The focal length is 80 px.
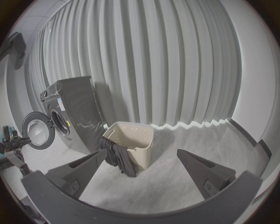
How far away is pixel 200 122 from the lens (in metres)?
1.00

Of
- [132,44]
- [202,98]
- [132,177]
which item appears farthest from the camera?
[202,98]

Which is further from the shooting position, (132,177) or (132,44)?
(132,44)

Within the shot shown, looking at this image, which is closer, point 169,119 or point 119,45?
point 119,45

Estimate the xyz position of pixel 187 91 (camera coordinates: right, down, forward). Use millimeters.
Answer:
(611, -257, 872)

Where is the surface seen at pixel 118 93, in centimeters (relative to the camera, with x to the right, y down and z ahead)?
(-29.8, -24.4, 98.0)

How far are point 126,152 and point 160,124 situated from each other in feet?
2.43

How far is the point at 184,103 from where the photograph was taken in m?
0.96

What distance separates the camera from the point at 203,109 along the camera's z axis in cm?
89.7

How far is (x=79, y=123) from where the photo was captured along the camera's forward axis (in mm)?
583

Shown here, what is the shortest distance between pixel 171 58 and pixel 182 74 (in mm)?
225

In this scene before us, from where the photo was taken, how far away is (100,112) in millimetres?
1013

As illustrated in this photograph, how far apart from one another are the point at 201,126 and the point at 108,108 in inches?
58.74

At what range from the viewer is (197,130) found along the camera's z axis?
93.5 cm

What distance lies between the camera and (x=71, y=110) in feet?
1.66

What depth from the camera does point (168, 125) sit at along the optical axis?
112.3cm

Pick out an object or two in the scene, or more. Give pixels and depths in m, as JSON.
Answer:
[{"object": "black garment", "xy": [121, 157], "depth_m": 0.483}, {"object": "grey washing machine", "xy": [79, 108], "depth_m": 0.588}, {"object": "cream laundry basket", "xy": [137, 136], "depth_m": 0.723}]

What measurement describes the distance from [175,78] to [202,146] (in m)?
0.86
